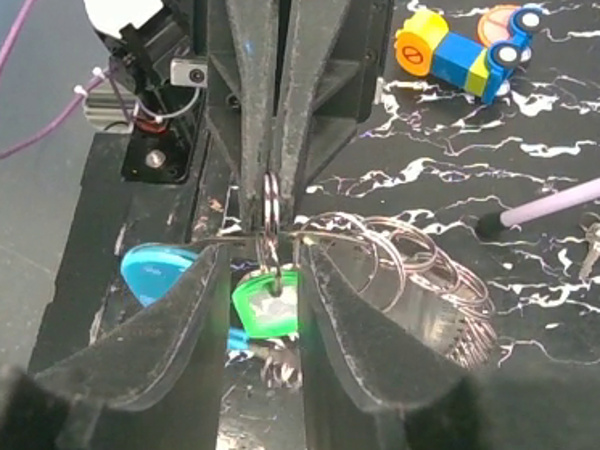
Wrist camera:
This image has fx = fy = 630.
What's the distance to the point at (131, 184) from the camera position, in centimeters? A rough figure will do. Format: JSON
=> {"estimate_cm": 63}
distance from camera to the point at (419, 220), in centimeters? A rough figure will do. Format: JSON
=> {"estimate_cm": 58}
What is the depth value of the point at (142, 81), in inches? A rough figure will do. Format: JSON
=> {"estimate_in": 22}
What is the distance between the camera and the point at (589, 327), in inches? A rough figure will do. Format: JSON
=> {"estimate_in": 21}
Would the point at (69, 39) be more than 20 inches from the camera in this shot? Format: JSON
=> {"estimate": true}
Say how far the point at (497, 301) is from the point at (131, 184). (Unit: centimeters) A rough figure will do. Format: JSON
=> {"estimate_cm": 36}
